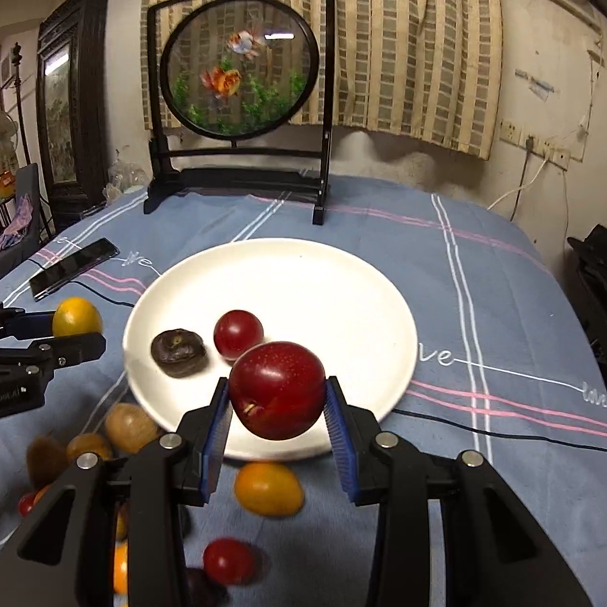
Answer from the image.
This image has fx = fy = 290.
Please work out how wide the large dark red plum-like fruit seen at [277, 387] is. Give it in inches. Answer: about 1.5 inches
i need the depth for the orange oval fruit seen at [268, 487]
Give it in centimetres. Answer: about 14.5 centimetres
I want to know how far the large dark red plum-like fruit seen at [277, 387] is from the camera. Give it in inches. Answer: about 4.2 inches
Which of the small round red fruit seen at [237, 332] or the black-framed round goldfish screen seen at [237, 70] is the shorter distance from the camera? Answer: the small round red fruit
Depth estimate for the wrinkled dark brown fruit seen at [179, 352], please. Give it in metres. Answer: about 0.223 metres
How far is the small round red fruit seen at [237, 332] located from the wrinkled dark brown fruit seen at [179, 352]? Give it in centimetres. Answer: about 5.0 centimetres
